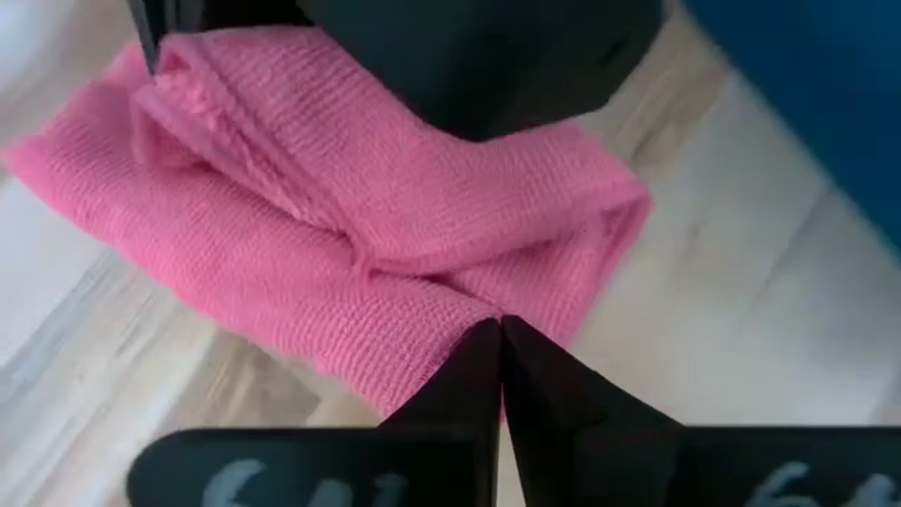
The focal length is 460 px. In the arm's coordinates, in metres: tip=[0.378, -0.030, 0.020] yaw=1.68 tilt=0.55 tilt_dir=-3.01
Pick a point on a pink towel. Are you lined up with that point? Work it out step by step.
Pink towel: pixel (352, 241)
Going straight down, the gripper lands at: (489, 340)
Gap right in the image: about -0.035 m
Gap up in the image: about 0.025 m
Image right, in the arm's axes = (cos(yaw), sin(yaw)) = (cos(1.68), sin(1.68)) = (-0.109, 0.994)
Image up, in the arm's axes = (-sin(yaw), cos(yaw)) = (-0.994, -0.109)
Move = gap right * image right + gap up * image up = -0.035 * (-0.109, 0.994) + 0.025 * (-0.994, -0.109) = (-0.021, -0.038) m
New position = tip + move = (0.378, -0.030) + (-0.021, -0.038) = (0.357, -0.068) m
Distance to move = sqrt((-0.021)^2 + (-0.038)^2) = 0.043 m
Lined up (within 0.02 m)? 0.043 >= 0.02, so no
